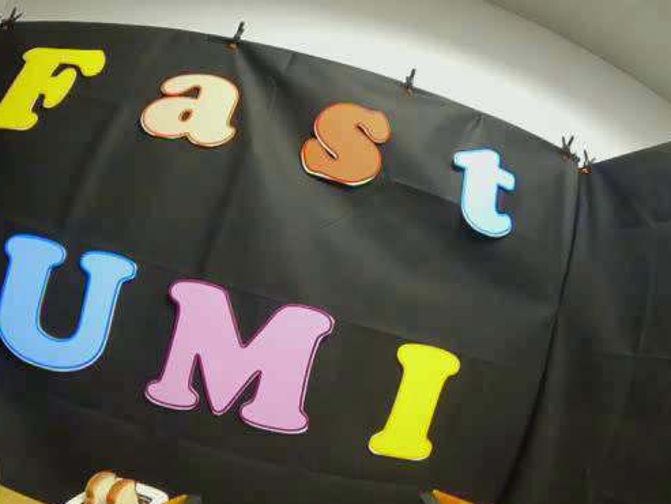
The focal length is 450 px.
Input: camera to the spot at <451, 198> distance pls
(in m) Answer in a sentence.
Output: From where the picture was taken, the spot at <451, 198> is about 1.126 m away.
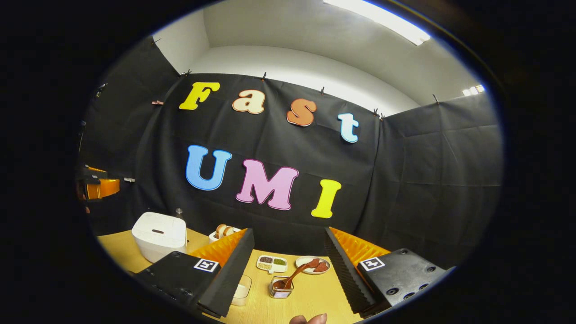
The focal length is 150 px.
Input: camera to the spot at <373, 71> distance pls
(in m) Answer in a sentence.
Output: From where the picture was taken, the spot at <373, 71> is about 1.489 m away.
